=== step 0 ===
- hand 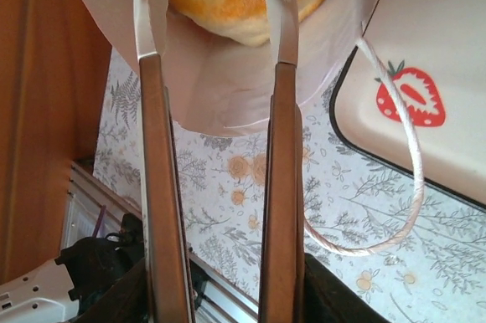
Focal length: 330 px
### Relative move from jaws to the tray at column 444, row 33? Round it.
18 centimetres right / 5 centimetres up / 21 centimetres forward

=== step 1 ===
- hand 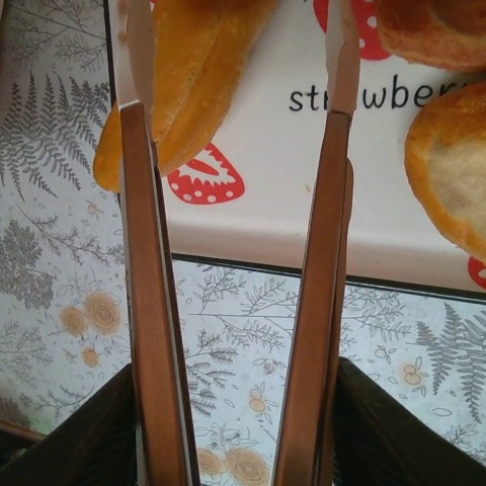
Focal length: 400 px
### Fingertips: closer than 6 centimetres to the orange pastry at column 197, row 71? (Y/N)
N

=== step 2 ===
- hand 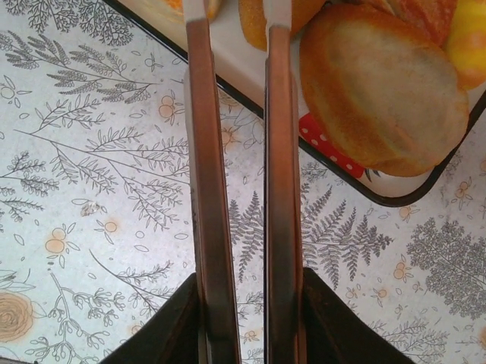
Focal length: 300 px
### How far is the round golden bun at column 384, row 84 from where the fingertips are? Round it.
16 centimetres

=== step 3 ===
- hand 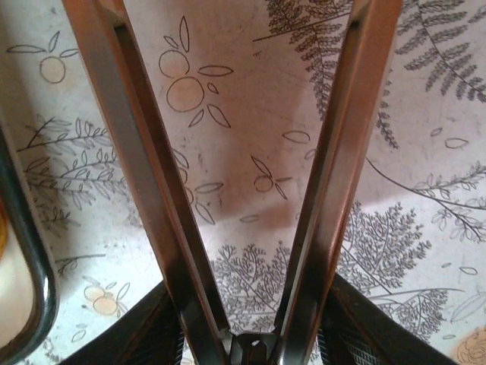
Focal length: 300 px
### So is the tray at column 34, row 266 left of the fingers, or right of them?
Left

